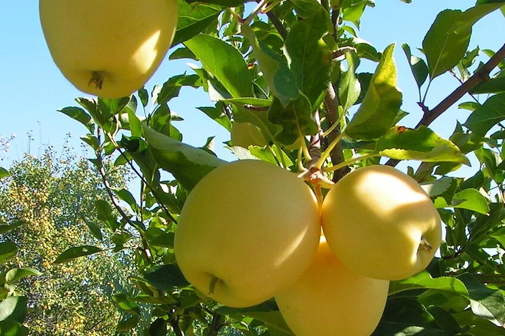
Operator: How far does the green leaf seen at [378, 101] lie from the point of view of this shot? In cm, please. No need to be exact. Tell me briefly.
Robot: It's about 51cm away.
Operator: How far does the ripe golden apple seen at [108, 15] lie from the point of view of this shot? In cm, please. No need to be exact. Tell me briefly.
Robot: It's about 41cm away.
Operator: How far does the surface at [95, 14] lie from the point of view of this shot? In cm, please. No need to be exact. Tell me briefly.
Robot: It's about 41cm away.
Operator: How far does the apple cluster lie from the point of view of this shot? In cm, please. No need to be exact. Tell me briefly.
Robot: It's about 44cm away.
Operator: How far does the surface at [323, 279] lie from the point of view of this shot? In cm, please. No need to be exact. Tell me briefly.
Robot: It's about 47cm away.
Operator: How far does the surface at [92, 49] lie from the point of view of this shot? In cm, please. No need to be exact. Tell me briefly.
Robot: It's about 42cm away.
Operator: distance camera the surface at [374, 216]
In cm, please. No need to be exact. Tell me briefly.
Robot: 44cm, roughly.
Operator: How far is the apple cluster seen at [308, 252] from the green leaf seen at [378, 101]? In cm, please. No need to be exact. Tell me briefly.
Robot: Just about 11cm.
